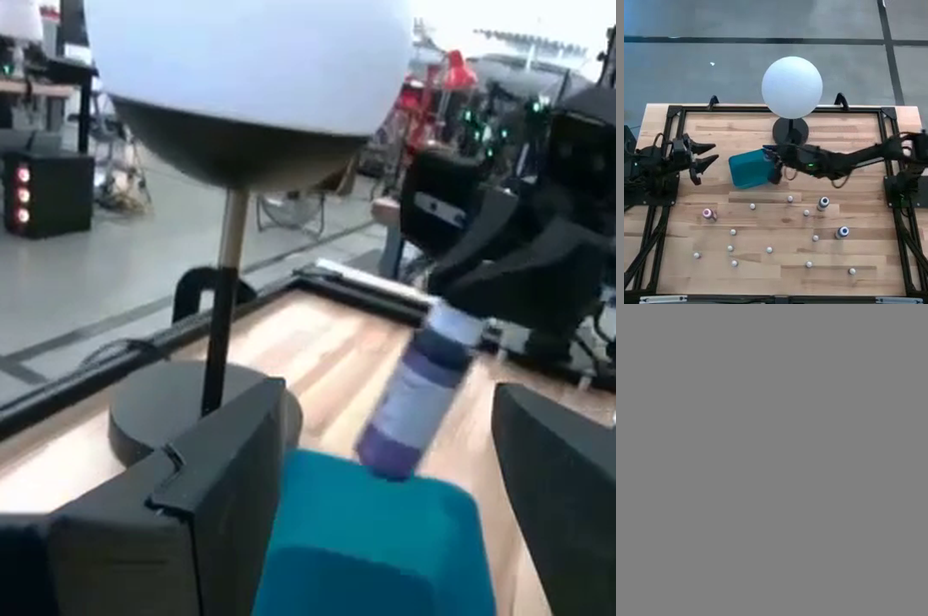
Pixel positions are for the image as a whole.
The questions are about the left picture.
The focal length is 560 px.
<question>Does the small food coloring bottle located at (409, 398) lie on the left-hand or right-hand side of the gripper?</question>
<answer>Right</answer>
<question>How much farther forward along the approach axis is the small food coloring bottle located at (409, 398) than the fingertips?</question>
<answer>Roughly 0.147 meters</answer>
